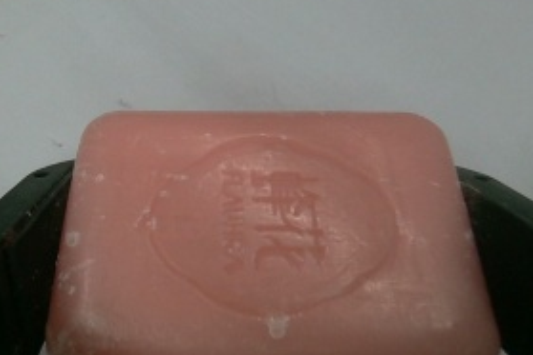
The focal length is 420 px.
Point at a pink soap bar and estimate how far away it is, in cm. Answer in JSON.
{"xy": [268, 266], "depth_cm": 6.9}
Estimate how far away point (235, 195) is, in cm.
7.5
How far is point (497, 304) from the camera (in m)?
0.07
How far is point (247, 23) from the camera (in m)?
0.14
